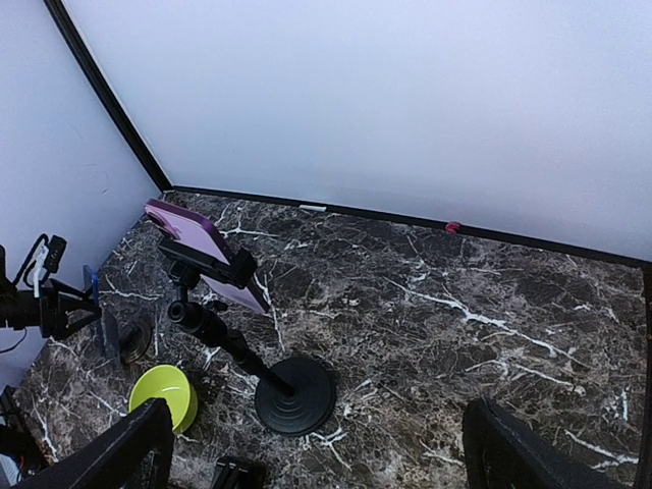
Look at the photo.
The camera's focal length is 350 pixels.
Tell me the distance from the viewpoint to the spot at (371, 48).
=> 41.1 cm.
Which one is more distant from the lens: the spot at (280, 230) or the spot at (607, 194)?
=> The spot at (280, 230).
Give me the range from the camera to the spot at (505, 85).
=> 35.9 cm.
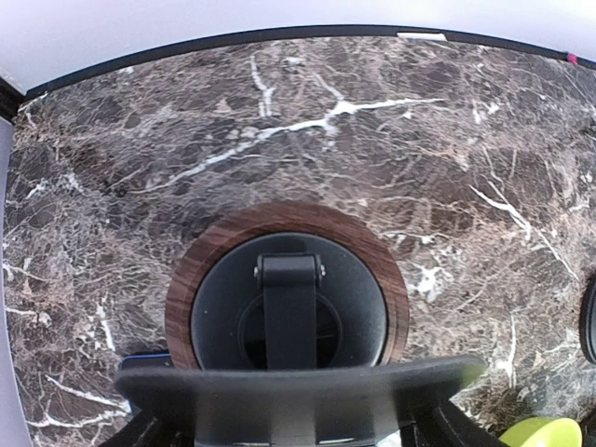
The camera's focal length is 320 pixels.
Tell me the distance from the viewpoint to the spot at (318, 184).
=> 24.9 cm.
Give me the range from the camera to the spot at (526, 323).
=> 23.0 cm.
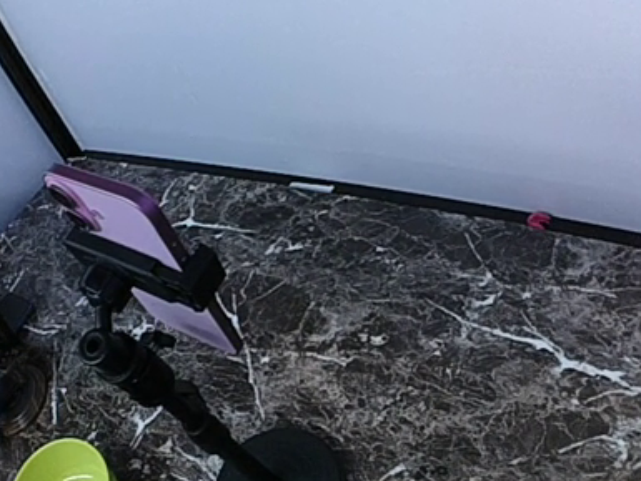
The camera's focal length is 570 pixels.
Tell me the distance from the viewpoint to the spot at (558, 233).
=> 54.2 cm.
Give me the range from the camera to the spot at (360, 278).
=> 57.2 cm.
